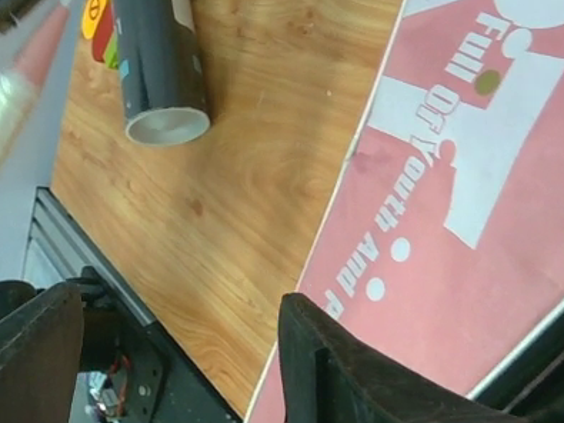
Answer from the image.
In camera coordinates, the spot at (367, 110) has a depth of 13.6 inches.
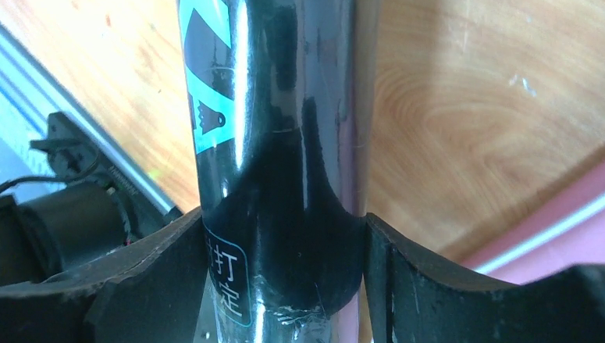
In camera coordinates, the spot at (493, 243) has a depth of 5.5 inches.
